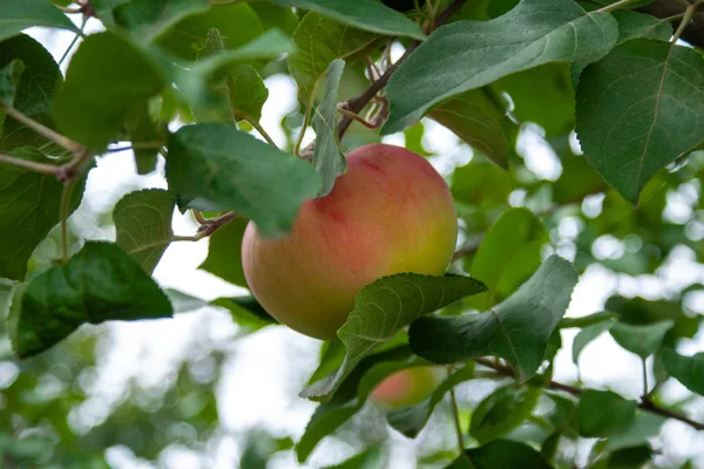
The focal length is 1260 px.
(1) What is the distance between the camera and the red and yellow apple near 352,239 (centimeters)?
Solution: About 42.0 cm.
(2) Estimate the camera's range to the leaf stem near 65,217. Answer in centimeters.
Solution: About 37.4 cm.
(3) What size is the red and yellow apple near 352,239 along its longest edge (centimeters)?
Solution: About 7.5 cm.
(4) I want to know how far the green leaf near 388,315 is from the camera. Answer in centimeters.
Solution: About 41.7 cm.
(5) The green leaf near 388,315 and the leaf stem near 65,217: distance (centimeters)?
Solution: About 11.1 cm.
